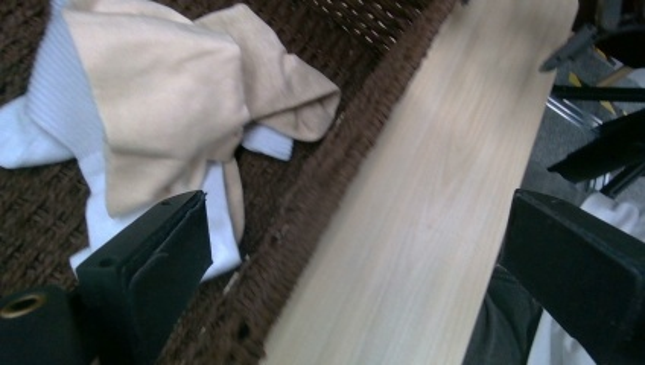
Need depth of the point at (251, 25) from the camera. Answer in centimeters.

about 23.1cm

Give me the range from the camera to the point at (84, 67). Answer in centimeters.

about 15.5cm

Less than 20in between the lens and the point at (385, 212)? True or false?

true

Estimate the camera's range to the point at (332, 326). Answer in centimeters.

about 23.5cm

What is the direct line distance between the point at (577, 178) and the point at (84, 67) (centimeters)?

about 66.1cm

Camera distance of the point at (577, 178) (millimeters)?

about 541mm

